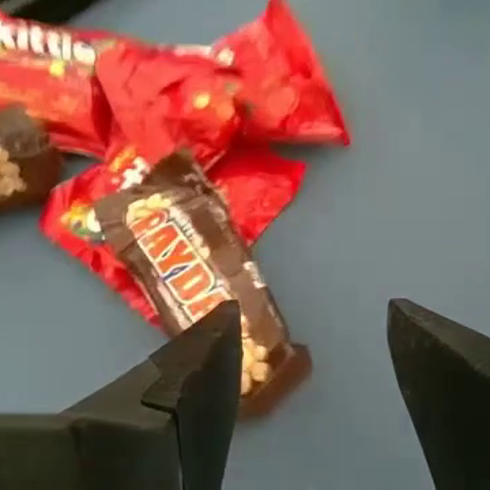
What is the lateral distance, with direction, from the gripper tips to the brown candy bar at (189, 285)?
Left 3.6 centimetres
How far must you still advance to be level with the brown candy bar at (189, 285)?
Roughly 3.0 centimetres
